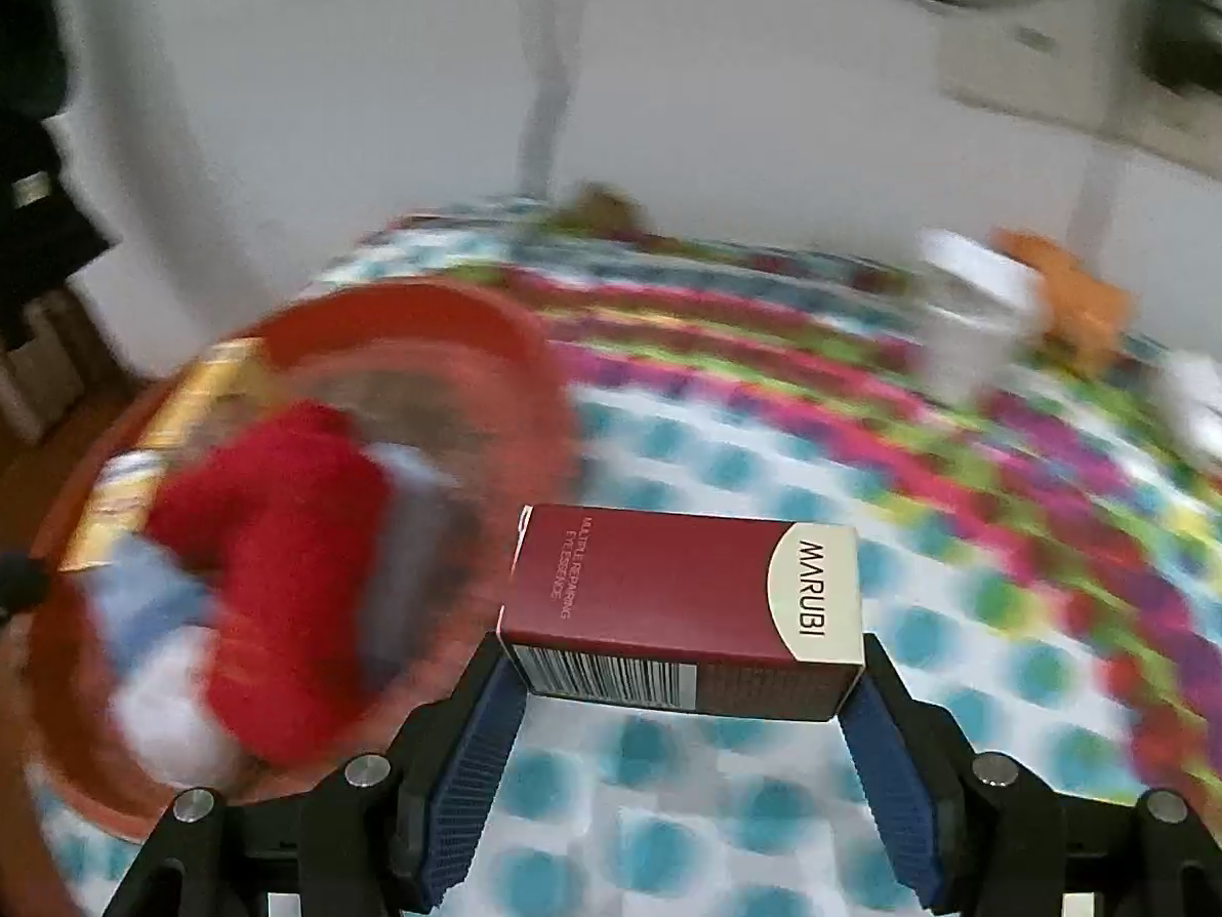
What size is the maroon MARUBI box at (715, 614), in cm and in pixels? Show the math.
Physical size: about 6.0 cm
Edge pixels: (505, 600), (861, 625)
Size in the image = sqrt((861 - 505)^2 + (625 - 600)^2) = 357 px
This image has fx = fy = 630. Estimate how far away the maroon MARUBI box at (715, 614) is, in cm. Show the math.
Distance = focal length * physical size / size in the image = 630 * 6.0 / 357 = 10.6 cm
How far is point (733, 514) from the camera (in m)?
0.243
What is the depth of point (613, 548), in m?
0.109
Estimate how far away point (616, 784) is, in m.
0.175
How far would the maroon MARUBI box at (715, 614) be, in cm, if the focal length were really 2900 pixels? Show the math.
Distance = focal length * physical size / size in the image = 2900 * 6.0 / 357 = 48.7 cm
